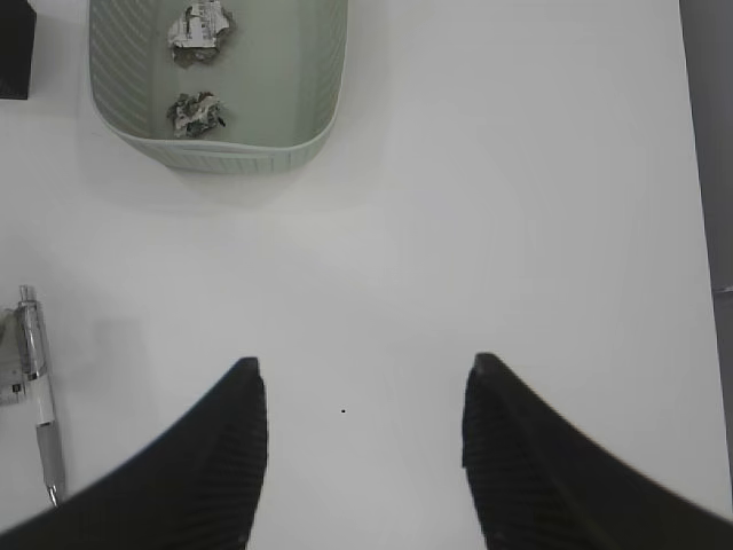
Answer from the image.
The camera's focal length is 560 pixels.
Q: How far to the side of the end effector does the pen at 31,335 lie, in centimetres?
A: 22.3 centimetres left.
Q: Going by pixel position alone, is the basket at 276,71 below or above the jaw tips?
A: Above.
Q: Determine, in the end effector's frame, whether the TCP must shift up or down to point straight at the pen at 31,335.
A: Down.
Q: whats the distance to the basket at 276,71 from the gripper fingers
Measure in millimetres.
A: 373 millimetres.
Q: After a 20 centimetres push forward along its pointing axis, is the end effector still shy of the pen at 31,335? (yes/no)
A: Yes.
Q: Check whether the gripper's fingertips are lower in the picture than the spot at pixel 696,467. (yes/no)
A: No.
